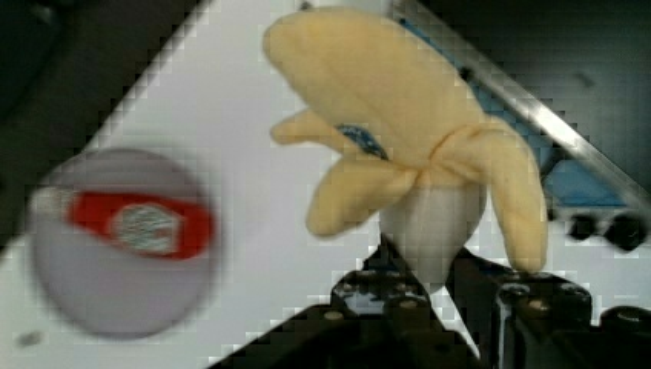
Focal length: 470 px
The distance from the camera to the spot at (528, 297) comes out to 12.2 centimetres.
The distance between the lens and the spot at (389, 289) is 12.4 centimetres.
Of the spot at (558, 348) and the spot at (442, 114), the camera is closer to the spot at (558, 348).
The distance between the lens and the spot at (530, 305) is 11.8 centimetres.
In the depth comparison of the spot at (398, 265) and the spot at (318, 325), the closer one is the spot at (318, 325).
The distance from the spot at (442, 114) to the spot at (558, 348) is 8.0 centimetres.
